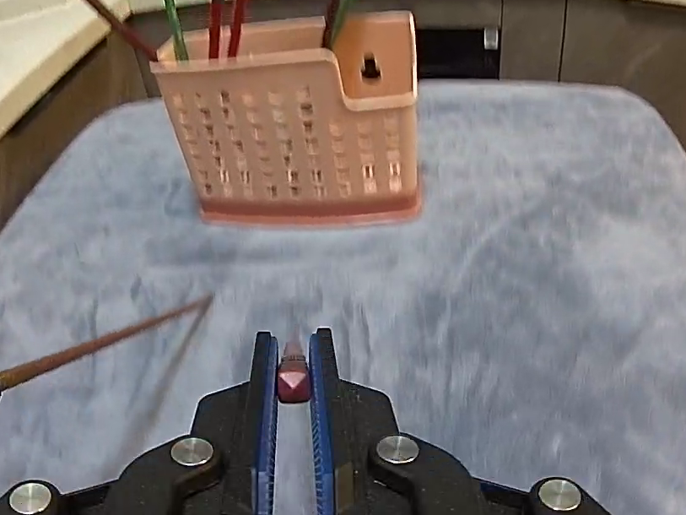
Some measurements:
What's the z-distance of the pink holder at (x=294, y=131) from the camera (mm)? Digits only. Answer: 365
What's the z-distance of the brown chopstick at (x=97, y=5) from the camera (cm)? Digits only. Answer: 31
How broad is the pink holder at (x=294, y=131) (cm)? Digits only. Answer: 18
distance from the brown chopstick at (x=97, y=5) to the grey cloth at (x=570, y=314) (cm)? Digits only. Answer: 38
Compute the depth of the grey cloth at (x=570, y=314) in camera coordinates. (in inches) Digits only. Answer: 12
